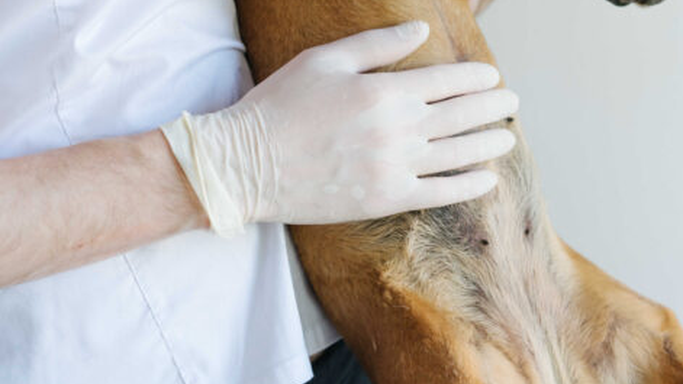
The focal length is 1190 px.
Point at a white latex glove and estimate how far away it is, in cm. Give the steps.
Pixel: (345, 138)
Edge pixels: (183, 167), (516, 103)
Apparent size = sqrt((516 - 183)^2 + (167 - 103)^2) = 339 px
True size: about 24.0 cm
Depth = focal length * true size / apparent size = 1190 * 24.0 / 339 = 84.2 cm
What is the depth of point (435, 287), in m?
0.935
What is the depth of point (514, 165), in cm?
98.0
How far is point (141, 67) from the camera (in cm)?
81.5
